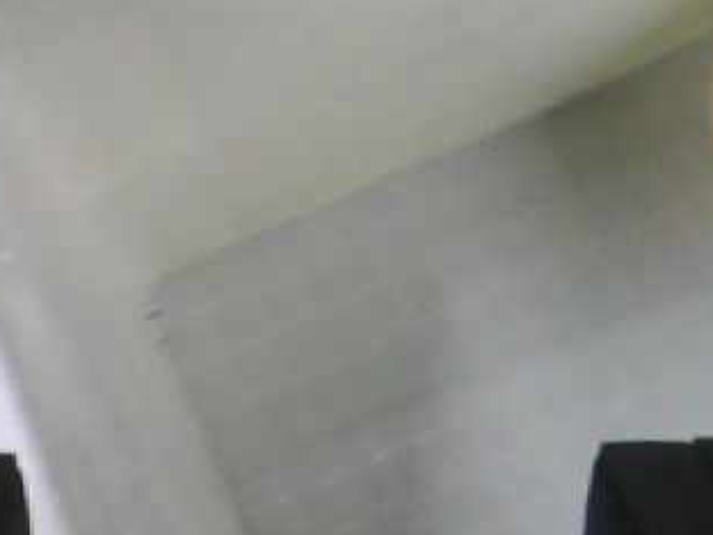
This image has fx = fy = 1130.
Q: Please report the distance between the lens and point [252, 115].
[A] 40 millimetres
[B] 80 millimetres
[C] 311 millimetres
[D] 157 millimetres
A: C
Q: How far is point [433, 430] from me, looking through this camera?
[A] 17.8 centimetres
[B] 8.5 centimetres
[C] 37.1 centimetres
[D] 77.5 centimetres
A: C
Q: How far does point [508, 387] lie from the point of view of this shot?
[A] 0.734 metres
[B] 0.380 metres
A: B
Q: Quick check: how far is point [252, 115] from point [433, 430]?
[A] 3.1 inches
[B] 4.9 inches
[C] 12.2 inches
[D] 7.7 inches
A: B
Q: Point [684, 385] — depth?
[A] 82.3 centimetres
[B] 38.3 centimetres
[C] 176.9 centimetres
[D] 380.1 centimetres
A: B
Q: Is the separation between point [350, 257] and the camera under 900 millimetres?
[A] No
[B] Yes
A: B
